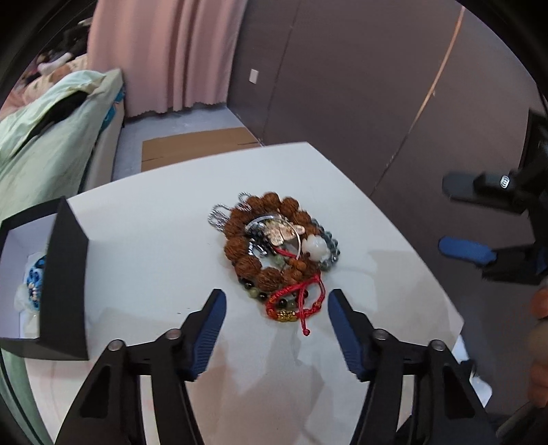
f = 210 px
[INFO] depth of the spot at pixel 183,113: 1.26 m
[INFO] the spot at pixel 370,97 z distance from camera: 0.50 m
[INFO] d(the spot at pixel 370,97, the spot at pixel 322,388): 0.71 m
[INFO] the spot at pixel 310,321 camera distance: 0.15 m
